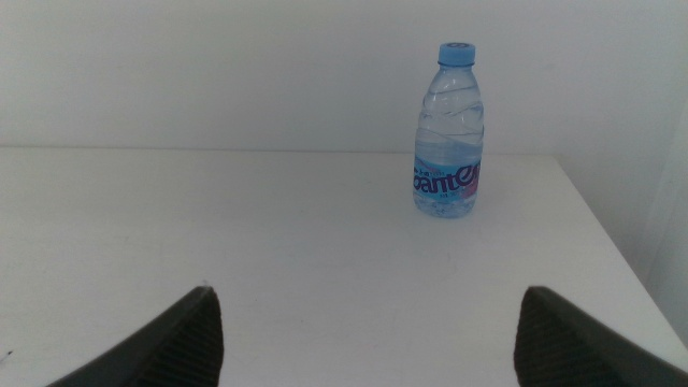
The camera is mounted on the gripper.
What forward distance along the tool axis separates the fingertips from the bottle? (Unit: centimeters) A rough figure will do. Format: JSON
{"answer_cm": 34}
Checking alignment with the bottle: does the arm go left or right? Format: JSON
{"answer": "right"}
